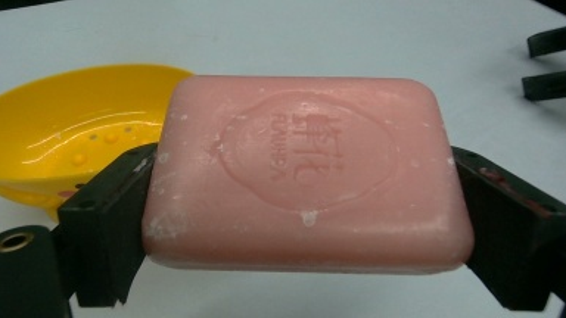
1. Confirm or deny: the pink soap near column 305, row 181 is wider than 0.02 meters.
yes
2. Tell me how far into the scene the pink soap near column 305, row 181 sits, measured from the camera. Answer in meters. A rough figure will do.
0.07 meters
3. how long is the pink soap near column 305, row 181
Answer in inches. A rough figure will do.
3 inches
